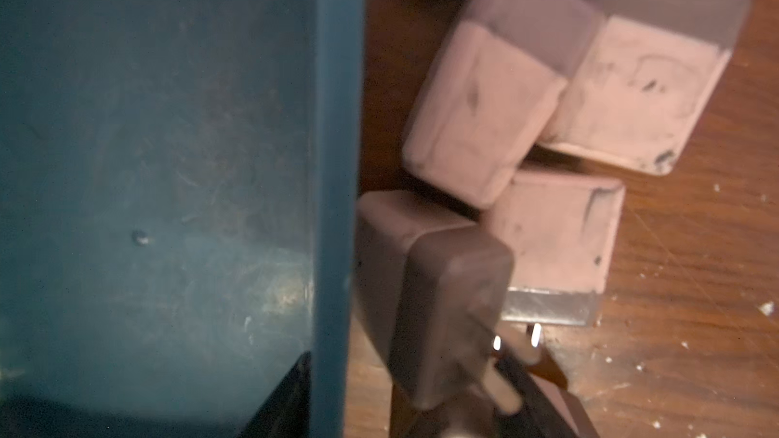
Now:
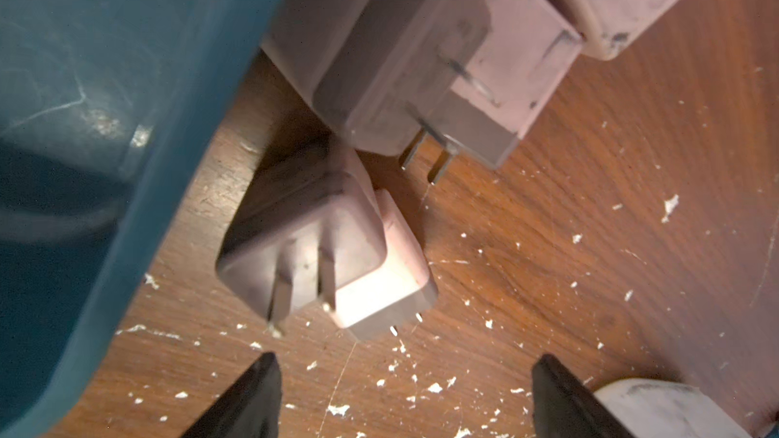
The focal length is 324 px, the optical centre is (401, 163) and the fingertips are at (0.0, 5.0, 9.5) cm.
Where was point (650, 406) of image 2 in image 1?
out of view
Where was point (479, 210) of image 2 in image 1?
[613, 330]
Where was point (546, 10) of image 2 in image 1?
[565, 185]
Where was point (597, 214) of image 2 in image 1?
out of view
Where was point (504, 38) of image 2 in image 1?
[537, 226]
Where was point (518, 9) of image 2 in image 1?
[537, 201]
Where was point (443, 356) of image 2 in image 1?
out of view
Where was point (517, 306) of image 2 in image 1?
[730, 409]
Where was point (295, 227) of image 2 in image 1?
out of view
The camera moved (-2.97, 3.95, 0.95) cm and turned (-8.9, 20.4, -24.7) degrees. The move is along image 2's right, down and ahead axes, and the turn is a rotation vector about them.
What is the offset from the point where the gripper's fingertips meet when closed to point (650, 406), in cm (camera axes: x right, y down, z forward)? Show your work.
Same point in image 1: out of view, so can't triangulate
Depth by eye ≈ 23.2 cm
Right of the camera ≈ 17.9 cm
Down from the camera ≈ 16.3 cm
From the fingertips = (right, down, depth) − fingertips = (17.9, 16.3, 23.2) − (0.0, 5.0, 9.5) = (17.9, 11.3, 13.7) cm
If I closed now, would that point be between the fingertips? no
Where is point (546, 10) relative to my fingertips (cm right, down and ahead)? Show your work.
Same point in image 1: (565, 185)
Lens distortion: small
Corrected for the turn = (565, 185) rotated by (8.9, -20.4, 24.7) degrees = (429, 172)
Disparity in y = 172 − 10 = 162 px
Pixels from centre = 172 − 163 = 9 px
Depth = (focal length × move down − pixels from centre × move ahead) / disparity = (324 × 3.95 − 9 × 0.95) / 162 = (1279.8 − 8.55) / 162 = 1271.25 / 162 = 7.8 cm
Right of the camera ≈ 3.5 cm
Down from the camera ≈ -3.5 cm
From the fingertips = (right, down, depth) − fingertips = (3.5, -3.5, 7.8) − (0.0, 5.0, 9.5) = (3.5, -8.5, -1.7) cm
If I closed now, would that point be between the fingertips? no
